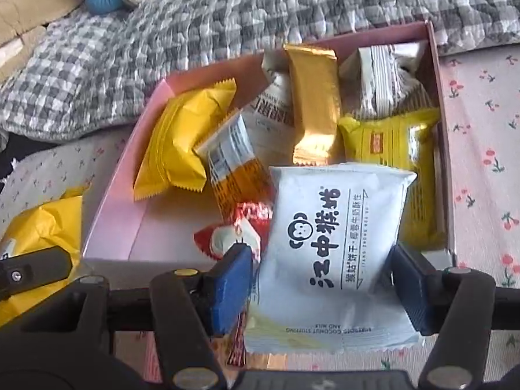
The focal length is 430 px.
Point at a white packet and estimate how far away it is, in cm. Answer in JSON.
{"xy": [323, 294], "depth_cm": 12.6}
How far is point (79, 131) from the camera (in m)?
0.457
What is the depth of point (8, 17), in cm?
61.9
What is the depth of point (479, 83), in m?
0.319
